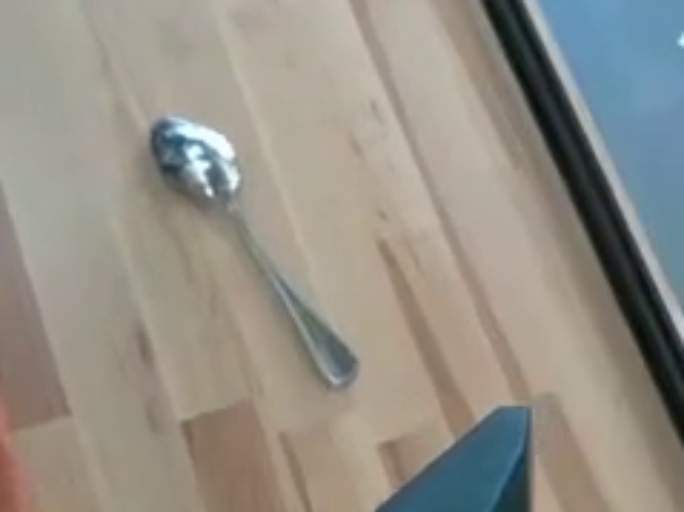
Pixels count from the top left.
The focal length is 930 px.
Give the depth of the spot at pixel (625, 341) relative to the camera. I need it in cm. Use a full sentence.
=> The estimated depth of the spot at pixel (625, 341) from the camera is 57.6 centimeters.
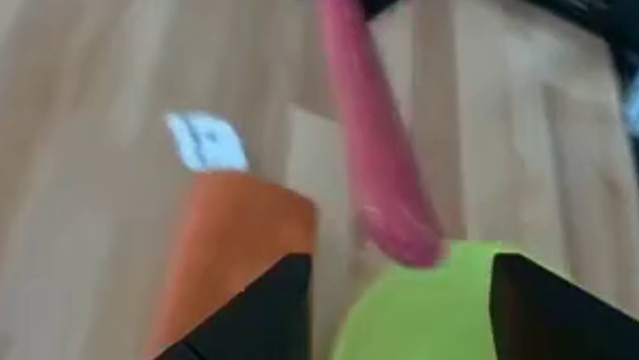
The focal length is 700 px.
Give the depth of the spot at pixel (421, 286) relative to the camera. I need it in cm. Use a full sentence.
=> The estimated depth of the spot at pixel (421, 286) from the camera is 41.6 centimeters.
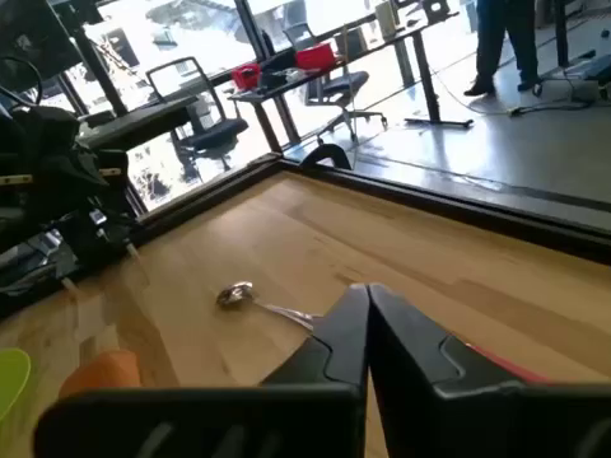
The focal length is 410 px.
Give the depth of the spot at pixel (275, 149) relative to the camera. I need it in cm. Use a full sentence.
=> The estimated depth of the spot at pixel (275, 149) from the camera is 305.7 centimeters.
